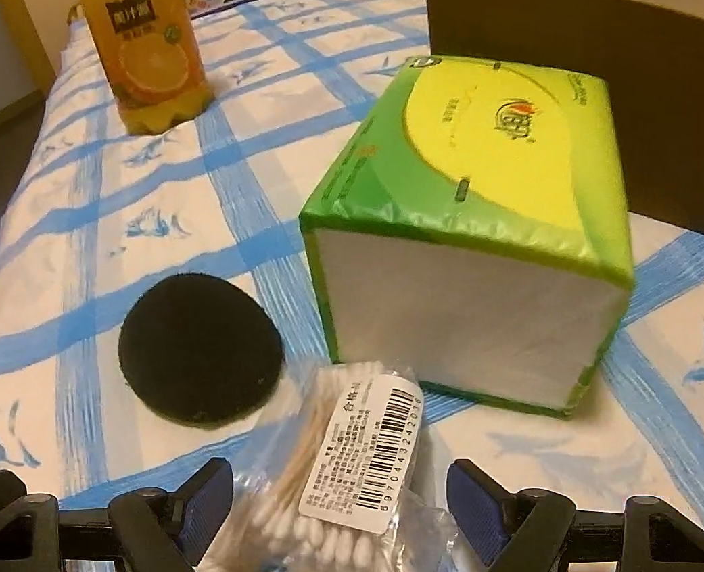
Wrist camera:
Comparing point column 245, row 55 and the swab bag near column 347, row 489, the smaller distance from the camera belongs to the swab bag near column 347, row 489.
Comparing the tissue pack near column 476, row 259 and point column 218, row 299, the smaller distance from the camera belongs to the tissue pack near column 476, row 259.
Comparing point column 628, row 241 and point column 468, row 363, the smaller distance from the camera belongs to point column 628, row 241.
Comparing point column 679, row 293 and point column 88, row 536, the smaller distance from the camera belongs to point column 88, row 536.
